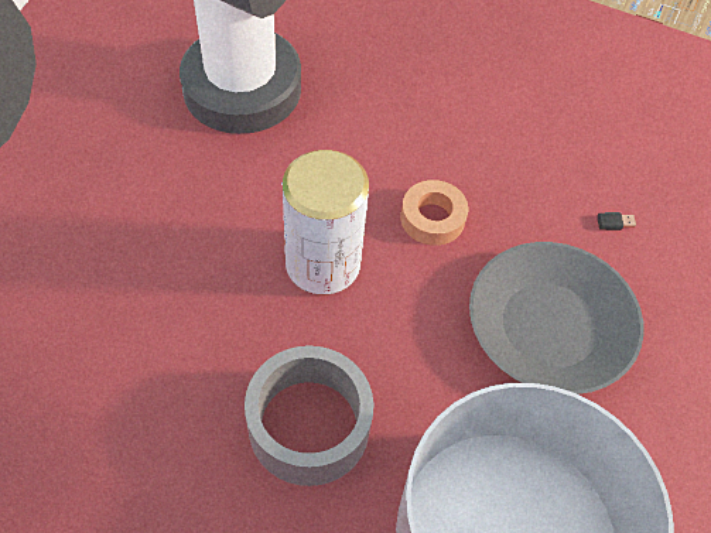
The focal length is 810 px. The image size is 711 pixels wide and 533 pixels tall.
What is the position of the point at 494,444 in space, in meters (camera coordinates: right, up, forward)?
(0.108, -0.140, 0.636)

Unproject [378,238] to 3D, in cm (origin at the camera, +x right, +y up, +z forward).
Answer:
(2.0, 2.6, 73.7)

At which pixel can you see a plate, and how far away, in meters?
(556,317), 0.699 meters

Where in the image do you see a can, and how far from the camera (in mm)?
(324,219), 602 mm

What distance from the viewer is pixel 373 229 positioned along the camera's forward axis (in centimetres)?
74.1

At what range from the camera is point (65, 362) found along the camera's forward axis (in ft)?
2.153

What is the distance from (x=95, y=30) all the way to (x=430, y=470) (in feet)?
1.892

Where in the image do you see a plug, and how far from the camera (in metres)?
(615, 221), 0.749 metres

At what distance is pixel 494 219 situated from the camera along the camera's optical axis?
0.754 metres

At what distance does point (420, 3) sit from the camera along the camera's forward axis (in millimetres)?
899

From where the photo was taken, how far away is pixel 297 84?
0.788 meters

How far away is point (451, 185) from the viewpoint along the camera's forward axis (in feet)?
2.453

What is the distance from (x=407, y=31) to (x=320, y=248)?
1.138 feet

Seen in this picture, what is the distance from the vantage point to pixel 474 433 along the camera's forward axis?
0.630m

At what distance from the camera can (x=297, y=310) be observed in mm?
694
